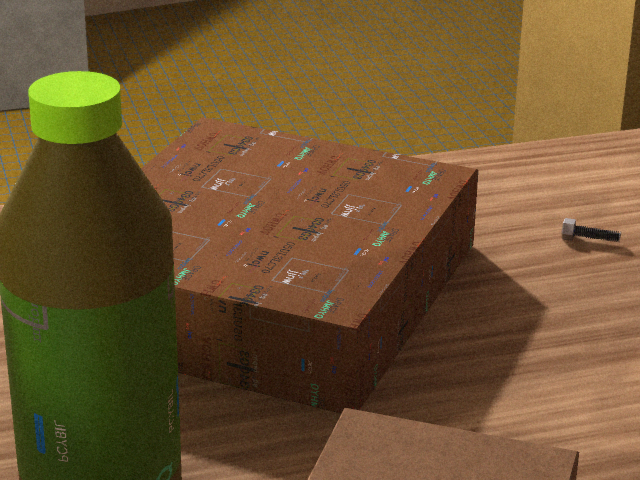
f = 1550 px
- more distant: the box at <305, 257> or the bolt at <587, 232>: the bolt
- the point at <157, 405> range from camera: 55.1cm
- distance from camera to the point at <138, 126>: 242.8cm
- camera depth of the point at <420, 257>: 67.8cm
